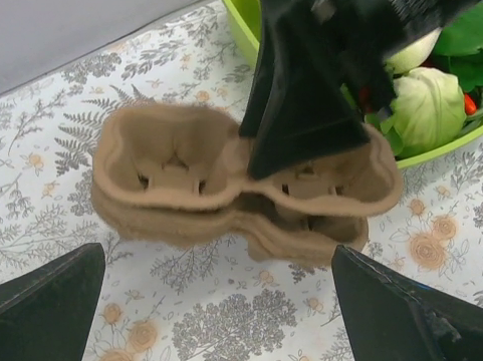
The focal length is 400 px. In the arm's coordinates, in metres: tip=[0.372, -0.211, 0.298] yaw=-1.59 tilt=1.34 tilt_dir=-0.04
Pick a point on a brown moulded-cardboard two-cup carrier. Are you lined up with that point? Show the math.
Brown moulded-cardboard two-cup carrier: pixel (142, 168)
Spot straight below the gripper: (196, 347)
Gap right in the image ~ -0.052 m
Gap up in the image ~ 0.115 m
Image right, in the arm's axes = (cos(yaw), sin(yaw)) = (cos(-1.59), sin(-1.59)) = (-0.019, -1.000)
Image up, in the arm's axes = (-sin(yaw), cos(yaw)) = (1.000, -0.019)
Move = gap right * image right + gap up * image up = -0.052 * (-0.019, -1.000) + 0.115 * (1.000, -0.019) = (0.116, 0.050) m
Target = tip + move = (0.372, -0.211) + (0.116, 0.050) = (0.488, -0.161) m
Distance to move = sqrt(0.116**2 + 0.050**2) = 0.126 m
Lined up (within 0.02 m)? 0.126 >= 0.02, so no
